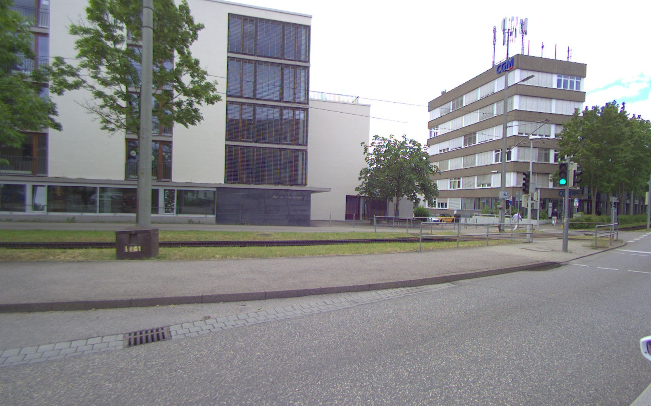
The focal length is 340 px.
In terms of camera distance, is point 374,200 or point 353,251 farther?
point 374,200

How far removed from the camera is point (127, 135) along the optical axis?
20556 mm

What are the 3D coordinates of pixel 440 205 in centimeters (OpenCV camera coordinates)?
(2106, 45, 6191)

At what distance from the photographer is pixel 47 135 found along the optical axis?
19.4 meters

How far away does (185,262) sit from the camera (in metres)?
7.50

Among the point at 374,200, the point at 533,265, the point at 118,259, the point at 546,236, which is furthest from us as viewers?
the point at 374,200

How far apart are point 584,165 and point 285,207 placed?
32.6 m

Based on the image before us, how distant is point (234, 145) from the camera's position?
21.9 metres

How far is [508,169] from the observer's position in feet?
150

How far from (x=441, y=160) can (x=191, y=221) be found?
52.1m

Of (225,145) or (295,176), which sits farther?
(295,176)

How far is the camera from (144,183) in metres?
8.83

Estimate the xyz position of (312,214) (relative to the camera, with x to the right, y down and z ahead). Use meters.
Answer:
(-1.19, 1.06, 32.24)

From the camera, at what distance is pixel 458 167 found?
186 ft

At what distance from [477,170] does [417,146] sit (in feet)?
96.1

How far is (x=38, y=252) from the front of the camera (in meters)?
7.80

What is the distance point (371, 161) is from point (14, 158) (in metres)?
24.4

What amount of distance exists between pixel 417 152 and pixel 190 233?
792 inches

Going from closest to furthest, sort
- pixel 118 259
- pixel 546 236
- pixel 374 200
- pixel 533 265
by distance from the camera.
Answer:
pixel 118 259 → pixel 533 265 → pixel 546 236 → pixel 374 200

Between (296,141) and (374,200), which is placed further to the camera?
(374,200)

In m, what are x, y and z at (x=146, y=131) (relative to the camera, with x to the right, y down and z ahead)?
(-4.68, -1.80, 8.92)

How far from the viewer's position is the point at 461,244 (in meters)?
12.9

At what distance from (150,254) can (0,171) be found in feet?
53.3
